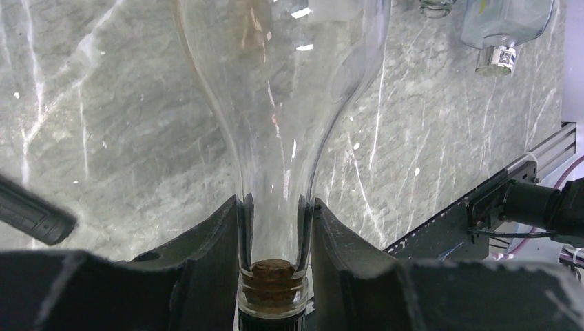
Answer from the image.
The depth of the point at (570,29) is 55.0cm.
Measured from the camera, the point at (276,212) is 13.0cm away.
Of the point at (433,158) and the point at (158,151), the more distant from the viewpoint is the point at (433,158).
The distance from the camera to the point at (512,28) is 29.9cm.
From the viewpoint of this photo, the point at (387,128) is 32.6cm away.
